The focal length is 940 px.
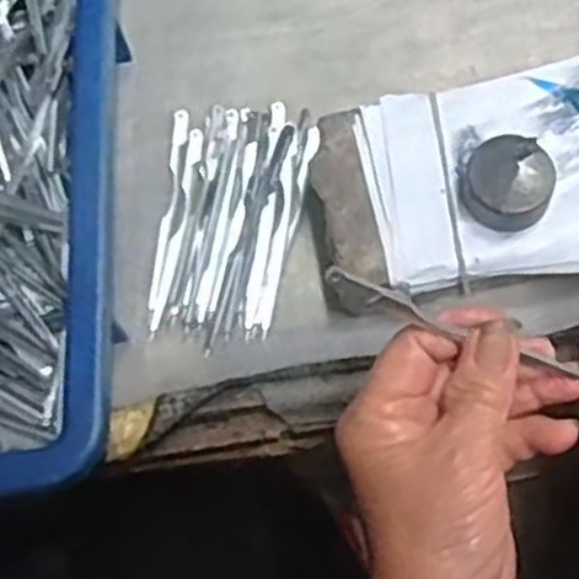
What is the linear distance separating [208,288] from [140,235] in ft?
0.14

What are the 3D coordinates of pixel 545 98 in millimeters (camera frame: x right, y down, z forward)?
(118, -88, 420)

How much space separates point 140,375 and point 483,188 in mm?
173

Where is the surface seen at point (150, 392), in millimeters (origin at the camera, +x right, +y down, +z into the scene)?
(-59, 43, 436)

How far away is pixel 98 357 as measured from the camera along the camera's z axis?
1.232ft

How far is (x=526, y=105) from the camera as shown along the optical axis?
421mm

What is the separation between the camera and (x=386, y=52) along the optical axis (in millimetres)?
483

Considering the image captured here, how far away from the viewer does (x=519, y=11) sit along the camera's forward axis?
0.48 m

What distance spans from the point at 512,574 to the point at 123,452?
0.18 meters

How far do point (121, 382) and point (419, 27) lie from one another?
23.2cm

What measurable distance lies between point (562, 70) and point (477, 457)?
0.652ft

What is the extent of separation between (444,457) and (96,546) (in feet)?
1.17

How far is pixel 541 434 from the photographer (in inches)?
13.72

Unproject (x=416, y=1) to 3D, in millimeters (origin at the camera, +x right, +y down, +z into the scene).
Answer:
(67, -155, 490)

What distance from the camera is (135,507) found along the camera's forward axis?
2.227ft

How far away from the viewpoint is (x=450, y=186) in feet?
1.35

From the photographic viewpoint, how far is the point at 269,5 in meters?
0.50

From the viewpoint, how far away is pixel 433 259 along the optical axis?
405mm
